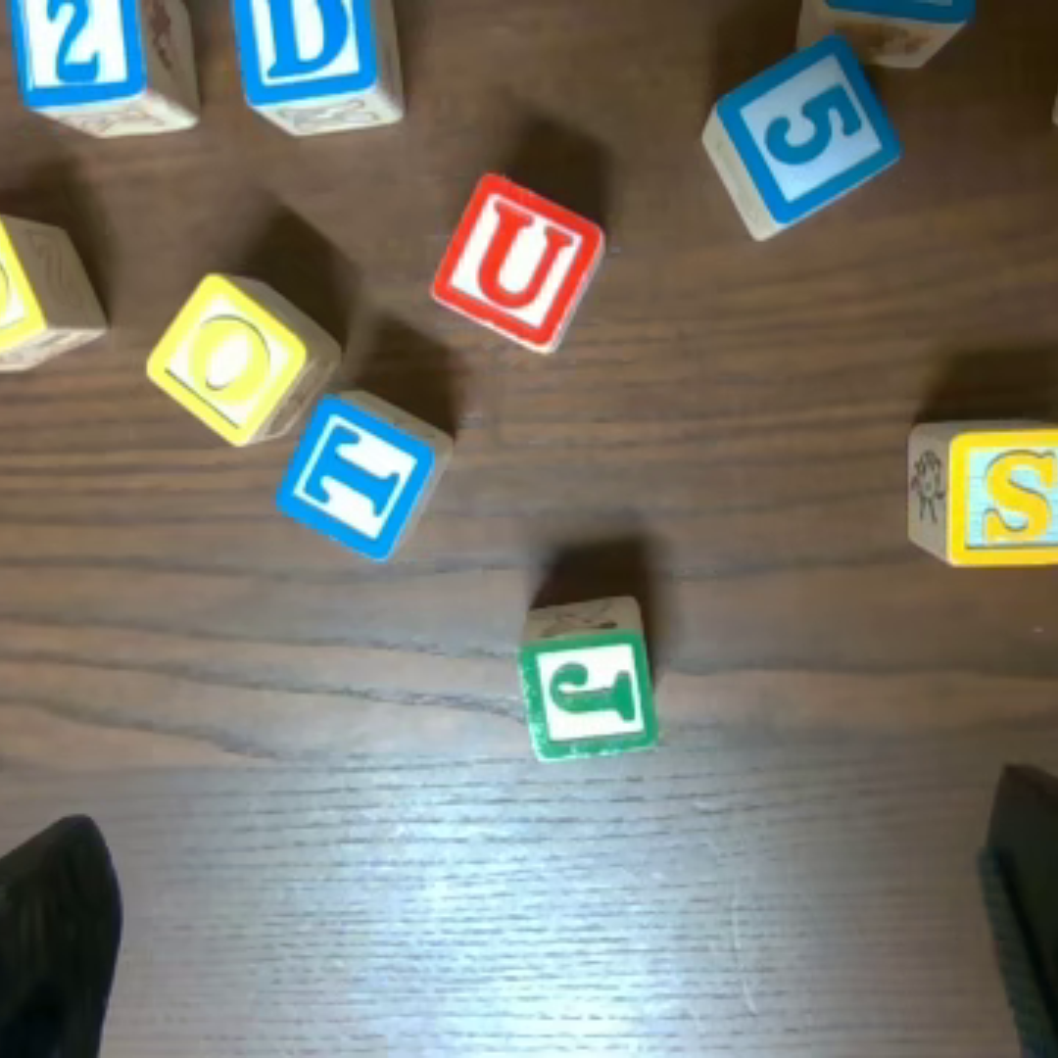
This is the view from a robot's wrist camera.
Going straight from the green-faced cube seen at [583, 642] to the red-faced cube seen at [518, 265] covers 87 millimeters.
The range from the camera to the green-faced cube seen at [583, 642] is 225 millimeters.
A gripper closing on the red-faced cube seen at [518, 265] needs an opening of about 31 millimeters.
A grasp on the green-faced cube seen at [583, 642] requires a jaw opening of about 29 millimeters.
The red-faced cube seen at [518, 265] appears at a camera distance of 211 millimeters.
